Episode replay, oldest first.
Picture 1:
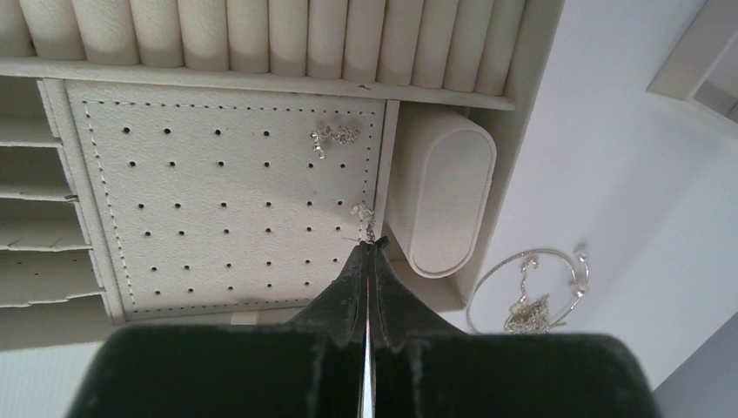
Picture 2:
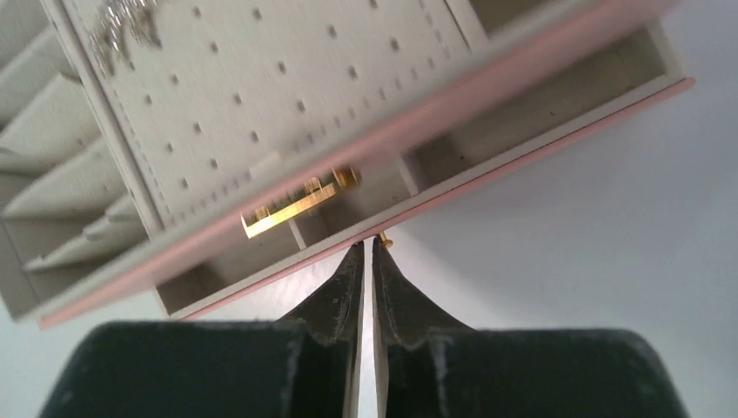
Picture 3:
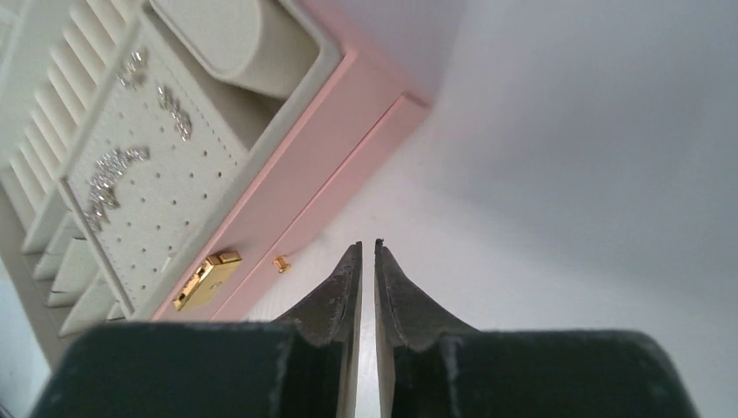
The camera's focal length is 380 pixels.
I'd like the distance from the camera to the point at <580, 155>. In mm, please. around 153 mm
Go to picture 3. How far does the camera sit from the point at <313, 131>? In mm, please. around 130 mm
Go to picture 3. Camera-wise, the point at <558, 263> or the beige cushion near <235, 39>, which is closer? the beige cushion near <235, 39>
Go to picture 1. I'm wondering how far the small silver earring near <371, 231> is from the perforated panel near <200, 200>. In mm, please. around 69 mm
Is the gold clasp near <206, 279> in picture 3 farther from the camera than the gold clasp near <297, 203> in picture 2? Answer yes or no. yes
